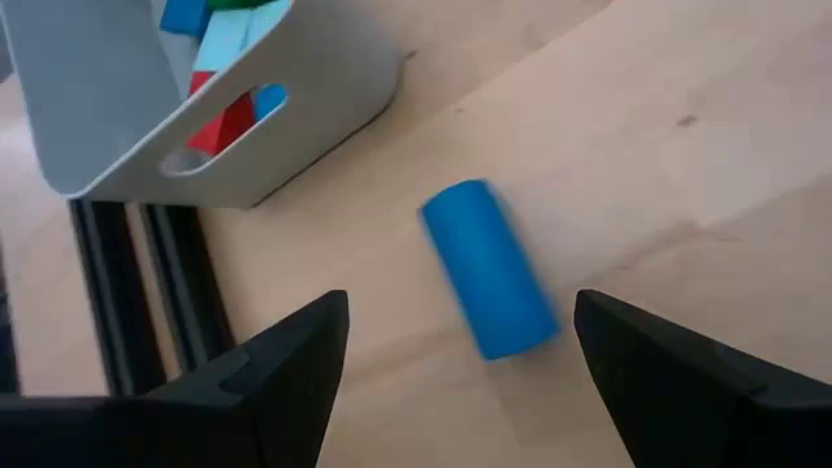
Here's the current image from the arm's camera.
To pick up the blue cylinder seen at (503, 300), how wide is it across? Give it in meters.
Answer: 0.029 metres
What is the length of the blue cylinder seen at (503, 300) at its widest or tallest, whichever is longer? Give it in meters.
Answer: 0.063 metres
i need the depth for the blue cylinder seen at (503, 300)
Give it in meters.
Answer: 0.147 metres
